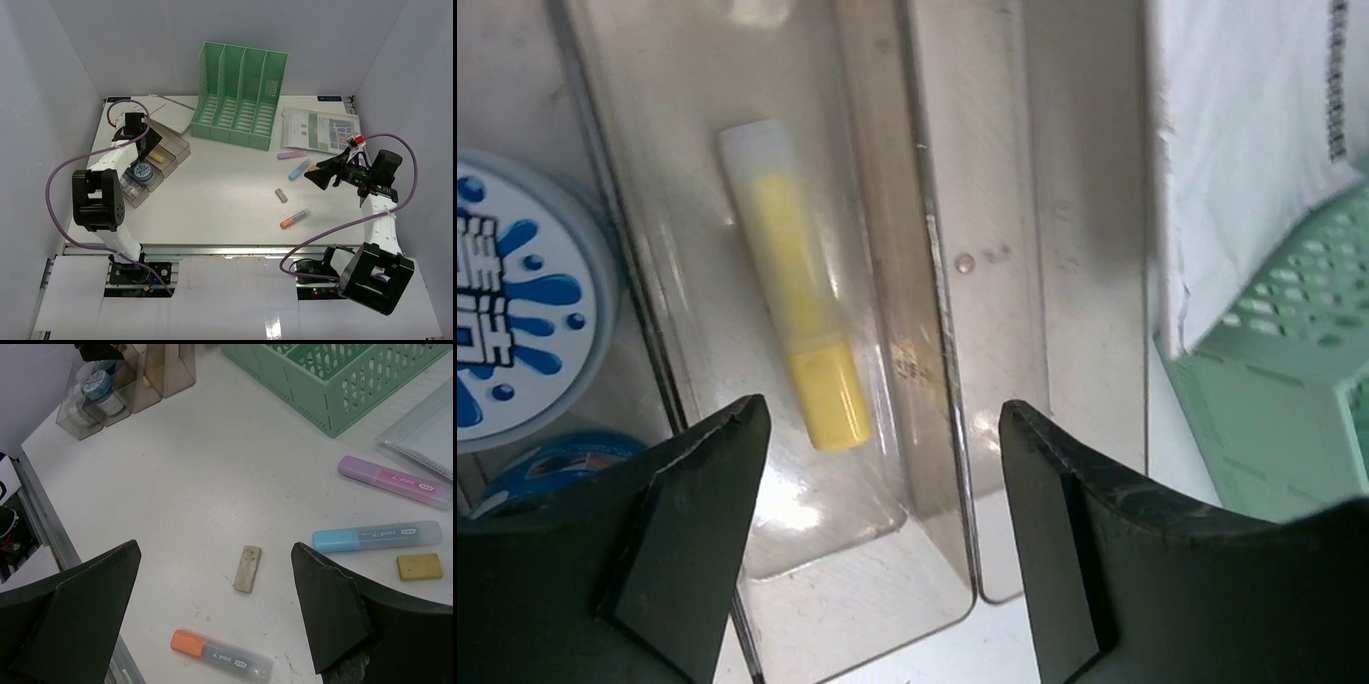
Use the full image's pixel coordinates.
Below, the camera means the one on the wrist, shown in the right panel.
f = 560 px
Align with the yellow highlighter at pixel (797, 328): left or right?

left

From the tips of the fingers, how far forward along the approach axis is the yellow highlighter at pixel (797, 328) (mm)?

52 mm

